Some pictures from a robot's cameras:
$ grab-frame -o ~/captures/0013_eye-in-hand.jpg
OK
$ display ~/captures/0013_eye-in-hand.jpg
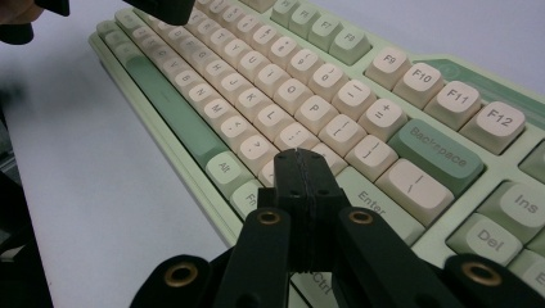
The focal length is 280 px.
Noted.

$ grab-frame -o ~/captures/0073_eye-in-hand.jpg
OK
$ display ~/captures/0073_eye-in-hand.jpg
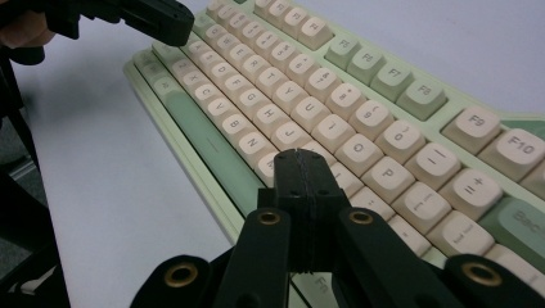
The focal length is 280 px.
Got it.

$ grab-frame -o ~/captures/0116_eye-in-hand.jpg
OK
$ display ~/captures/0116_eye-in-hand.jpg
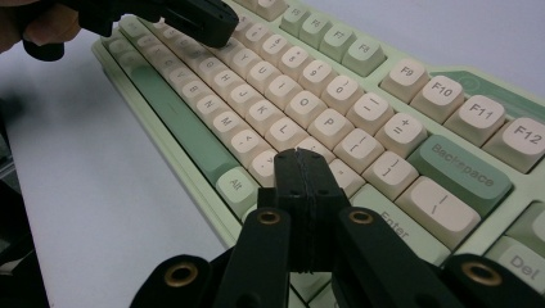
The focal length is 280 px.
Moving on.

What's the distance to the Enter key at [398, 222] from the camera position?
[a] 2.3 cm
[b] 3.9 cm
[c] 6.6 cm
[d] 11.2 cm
d
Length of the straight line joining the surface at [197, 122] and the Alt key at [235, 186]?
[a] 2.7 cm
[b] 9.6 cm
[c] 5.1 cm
c
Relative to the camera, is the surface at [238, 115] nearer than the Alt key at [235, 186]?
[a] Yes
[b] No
b
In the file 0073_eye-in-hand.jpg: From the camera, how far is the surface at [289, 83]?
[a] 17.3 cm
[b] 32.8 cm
a
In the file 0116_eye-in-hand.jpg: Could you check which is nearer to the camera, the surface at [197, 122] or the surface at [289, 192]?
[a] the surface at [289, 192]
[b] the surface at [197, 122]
a
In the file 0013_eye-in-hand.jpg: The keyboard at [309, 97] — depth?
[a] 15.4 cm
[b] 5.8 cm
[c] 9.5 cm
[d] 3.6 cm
a
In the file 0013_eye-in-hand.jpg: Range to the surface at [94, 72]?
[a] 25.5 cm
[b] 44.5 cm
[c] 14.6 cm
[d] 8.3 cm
a
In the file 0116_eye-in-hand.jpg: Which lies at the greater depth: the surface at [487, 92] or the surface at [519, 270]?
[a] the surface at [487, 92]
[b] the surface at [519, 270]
a
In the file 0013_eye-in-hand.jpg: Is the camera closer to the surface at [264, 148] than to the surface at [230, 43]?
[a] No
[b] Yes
b
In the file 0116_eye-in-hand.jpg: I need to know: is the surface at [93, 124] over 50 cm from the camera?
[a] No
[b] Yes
a
